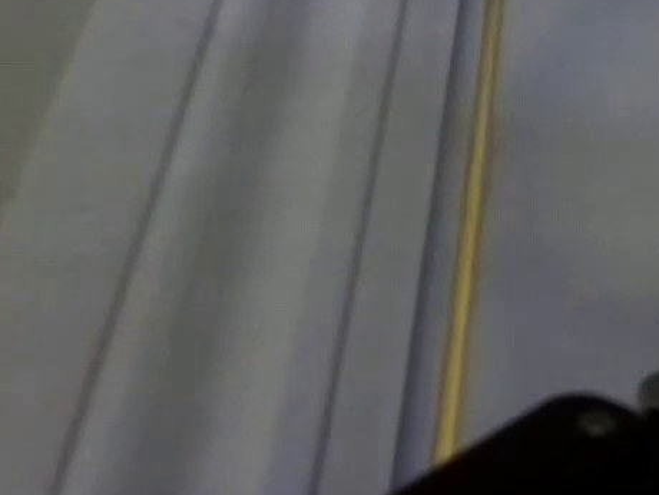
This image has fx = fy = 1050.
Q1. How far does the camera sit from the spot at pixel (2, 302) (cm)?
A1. 18.2 cm

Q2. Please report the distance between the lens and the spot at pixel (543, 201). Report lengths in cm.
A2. 20.8 cm

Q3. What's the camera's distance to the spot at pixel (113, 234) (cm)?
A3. 19.0 cm

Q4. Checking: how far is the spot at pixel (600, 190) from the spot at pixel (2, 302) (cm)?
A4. 11.1 cm

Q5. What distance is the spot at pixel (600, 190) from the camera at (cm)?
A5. 21.1 cm

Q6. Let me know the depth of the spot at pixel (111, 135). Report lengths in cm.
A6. 20.3 cm

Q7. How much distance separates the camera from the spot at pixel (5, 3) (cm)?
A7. 22.1 cm

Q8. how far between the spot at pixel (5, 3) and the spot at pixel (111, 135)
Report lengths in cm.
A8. 3.9 cm

